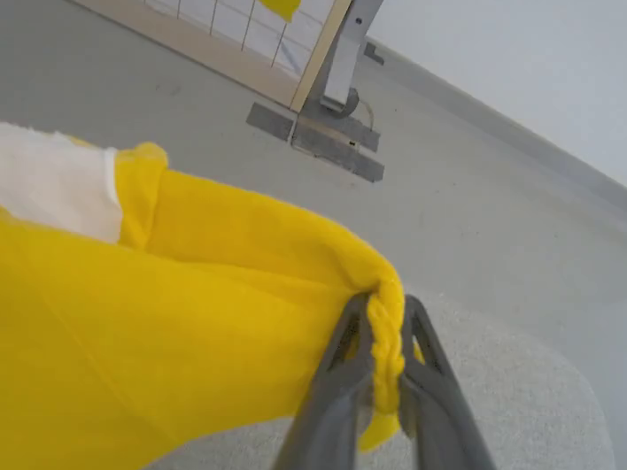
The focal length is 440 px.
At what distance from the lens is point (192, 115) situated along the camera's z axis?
0.730m

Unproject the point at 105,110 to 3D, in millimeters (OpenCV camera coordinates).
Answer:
(-300, -181, 687)

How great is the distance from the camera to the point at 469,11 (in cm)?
74.8

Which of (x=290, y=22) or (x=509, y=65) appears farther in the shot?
(x=509, y=65)

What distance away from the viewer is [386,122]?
88.5 centimetres

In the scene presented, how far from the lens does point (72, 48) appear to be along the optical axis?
714mm

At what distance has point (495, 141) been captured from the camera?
3.277ft

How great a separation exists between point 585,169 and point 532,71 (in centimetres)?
38.0

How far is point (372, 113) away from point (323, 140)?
150 mm

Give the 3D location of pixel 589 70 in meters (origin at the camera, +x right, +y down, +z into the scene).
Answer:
(0.509, -0.307, 0.765)

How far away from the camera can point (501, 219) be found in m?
0.889

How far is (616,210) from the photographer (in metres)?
1.061

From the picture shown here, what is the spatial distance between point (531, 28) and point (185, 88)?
0.595 meters

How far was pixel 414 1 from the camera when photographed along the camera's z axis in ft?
2.502

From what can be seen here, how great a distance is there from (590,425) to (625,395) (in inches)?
26.34

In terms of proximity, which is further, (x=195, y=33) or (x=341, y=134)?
(x=341, y=134)

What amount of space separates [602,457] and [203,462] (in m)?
0.294

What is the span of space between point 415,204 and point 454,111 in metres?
0.304

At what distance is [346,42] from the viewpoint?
0.816 m

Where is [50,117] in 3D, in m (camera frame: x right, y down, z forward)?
(-0.359, -0.161, 0.653)

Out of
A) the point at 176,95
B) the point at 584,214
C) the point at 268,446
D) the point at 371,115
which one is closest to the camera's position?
the point at 268,446

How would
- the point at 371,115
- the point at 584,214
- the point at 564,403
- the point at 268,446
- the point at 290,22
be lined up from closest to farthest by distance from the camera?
the point at 268,446
the point at 564,403
the point at 290,22
the point at 371,115
the point at 584,214

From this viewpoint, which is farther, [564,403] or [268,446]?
[564,403]
